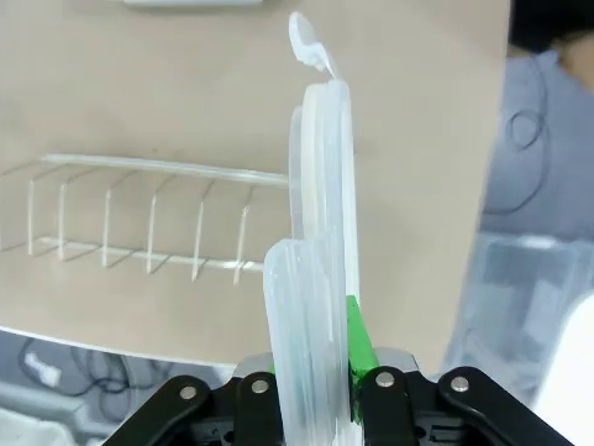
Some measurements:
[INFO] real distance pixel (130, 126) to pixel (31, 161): 12 cm
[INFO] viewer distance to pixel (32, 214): 43 cm
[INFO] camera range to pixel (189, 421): 10 cm
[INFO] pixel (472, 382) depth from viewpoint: 10 cm
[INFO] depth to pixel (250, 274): 45 cm
